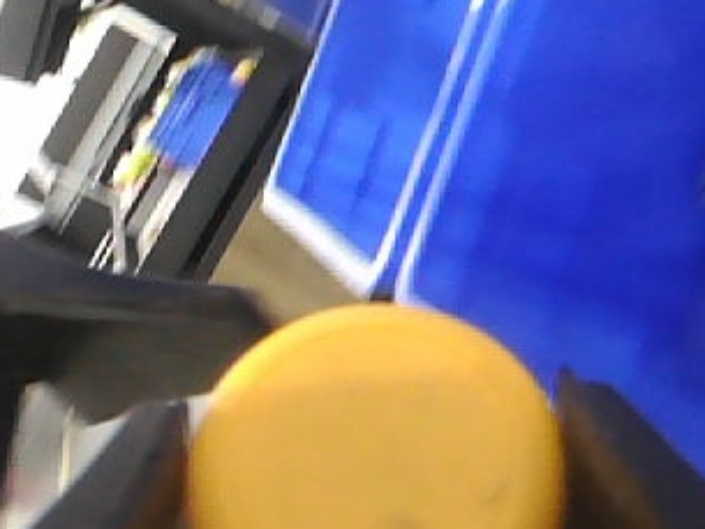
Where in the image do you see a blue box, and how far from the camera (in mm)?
(609, 100), 591 mm

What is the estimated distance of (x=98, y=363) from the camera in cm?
23.9

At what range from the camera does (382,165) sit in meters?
1.08

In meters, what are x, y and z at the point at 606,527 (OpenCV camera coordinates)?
(0.021, 0.022, 0.096)

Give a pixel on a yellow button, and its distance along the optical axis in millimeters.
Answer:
[380, 490], 102 millimeters

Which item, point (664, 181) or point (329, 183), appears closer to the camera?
point (664, 181)

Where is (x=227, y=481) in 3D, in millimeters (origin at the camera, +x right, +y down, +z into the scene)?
(-11, 19, 101)

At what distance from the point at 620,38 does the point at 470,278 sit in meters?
0.15

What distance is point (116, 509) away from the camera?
0.303 ft

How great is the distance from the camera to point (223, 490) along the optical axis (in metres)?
0.10

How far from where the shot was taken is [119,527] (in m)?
0.09

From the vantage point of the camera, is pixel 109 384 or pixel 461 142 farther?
pixel 461 142

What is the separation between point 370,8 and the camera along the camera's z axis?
1.06 metres

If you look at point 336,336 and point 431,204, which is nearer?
point 336,336

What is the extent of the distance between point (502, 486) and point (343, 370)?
1.8 centimetres

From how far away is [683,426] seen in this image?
1.874ft

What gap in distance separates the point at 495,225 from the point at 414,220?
6.3 cm

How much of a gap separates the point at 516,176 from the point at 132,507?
0.51 metres

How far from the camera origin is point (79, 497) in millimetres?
95
